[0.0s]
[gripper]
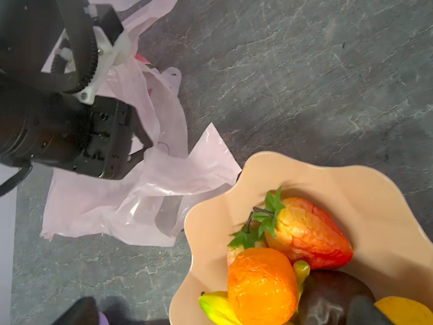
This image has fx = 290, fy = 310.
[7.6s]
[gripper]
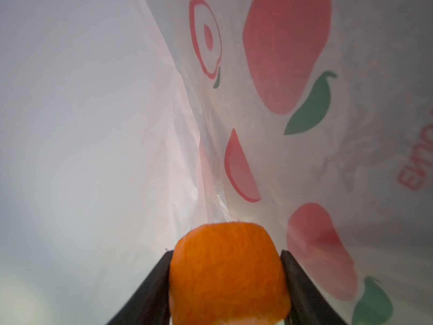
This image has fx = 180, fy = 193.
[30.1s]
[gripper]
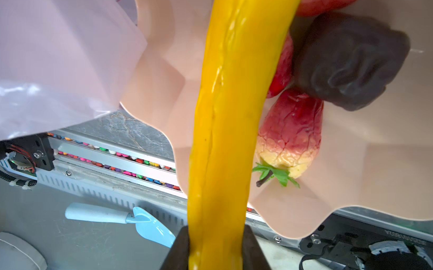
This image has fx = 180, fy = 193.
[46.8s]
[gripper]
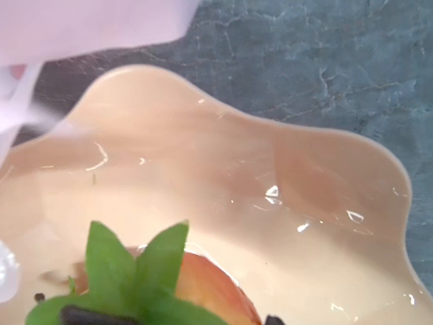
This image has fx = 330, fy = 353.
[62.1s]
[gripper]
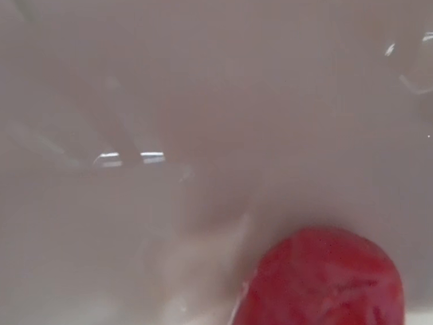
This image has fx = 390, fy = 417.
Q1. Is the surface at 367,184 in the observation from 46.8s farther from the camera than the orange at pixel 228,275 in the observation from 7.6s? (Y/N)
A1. Y

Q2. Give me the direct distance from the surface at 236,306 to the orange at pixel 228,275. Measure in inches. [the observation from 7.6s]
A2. Around 0.4 in

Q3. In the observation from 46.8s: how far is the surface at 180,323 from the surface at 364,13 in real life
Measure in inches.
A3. Around 7.1 in

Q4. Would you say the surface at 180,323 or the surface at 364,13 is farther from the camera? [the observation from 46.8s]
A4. The surface at 364,13

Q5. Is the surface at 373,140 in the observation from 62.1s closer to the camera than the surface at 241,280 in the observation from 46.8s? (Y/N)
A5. Y

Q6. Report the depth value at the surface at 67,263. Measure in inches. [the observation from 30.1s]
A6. Around 18.5 in

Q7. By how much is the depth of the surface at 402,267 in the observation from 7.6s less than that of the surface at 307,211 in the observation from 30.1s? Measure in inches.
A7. 3.5 in

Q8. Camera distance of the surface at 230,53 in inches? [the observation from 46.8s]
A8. Around 7.3 in

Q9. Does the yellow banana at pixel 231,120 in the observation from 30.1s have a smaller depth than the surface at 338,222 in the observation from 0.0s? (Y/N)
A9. Y

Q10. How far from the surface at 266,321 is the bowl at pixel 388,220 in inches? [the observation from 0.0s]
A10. Around 4.7 in

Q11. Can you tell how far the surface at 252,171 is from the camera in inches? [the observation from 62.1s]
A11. Around 3.4 in

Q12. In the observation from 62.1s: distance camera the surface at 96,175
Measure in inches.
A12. Around 3.3 in

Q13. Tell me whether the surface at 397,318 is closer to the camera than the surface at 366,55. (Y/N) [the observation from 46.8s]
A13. Y

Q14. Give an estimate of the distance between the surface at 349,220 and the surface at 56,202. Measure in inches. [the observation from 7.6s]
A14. Around 18.7 in

